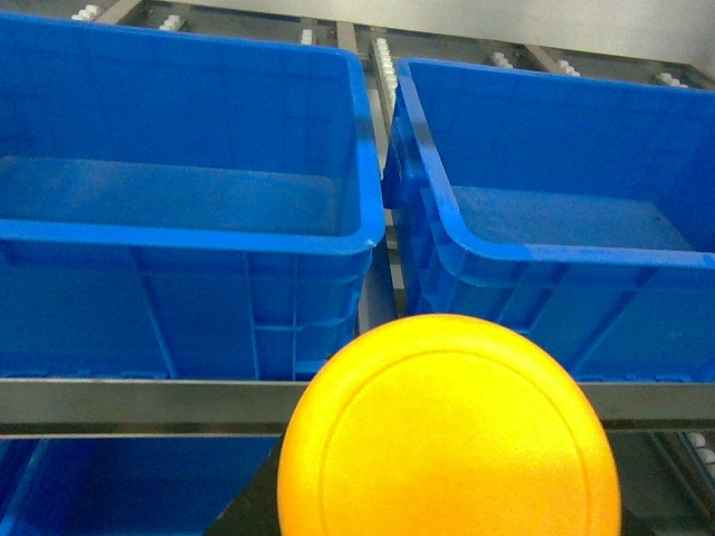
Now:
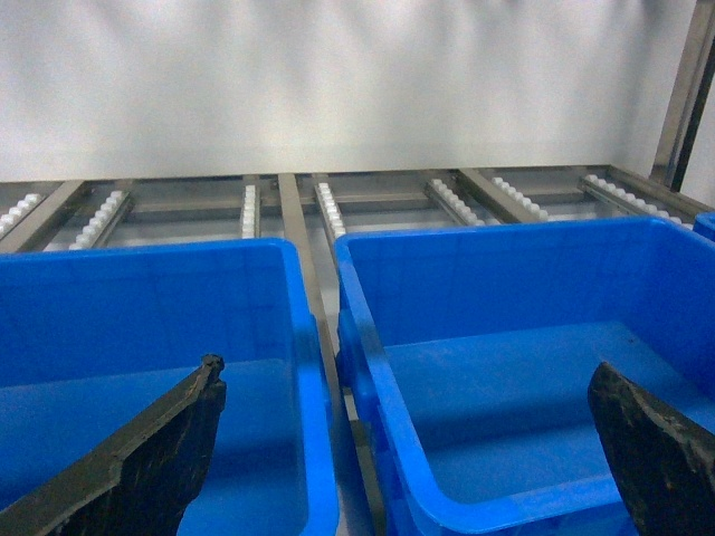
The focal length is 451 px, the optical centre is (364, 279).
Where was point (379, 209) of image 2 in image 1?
hidden
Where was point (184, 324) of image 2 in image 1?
[247, 125]
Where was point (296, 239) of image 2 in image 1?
hidden
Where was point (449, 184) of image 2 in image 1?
[511, 60]
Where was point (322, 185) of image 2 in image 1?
[380, 41]
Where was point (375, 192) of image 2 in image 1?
[433, 58]
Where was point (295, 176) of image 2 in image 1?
[354, 27]
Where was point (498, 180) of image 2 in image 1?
[564, 63]
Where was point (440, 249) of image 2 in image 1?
[496, 89]
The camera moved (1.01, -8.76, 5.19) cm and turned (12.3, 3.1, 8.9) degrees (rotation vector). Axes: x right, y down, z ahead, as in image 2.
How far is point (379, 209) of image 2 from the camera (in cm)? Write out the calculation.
In image 1: hidden, so can't triangulate
Depth ≈ 106.7 cm
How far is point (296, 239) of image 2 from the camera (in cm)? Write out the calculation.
In image 1: hidden, so can't triangulate
Depth ≈ 76.2 cm
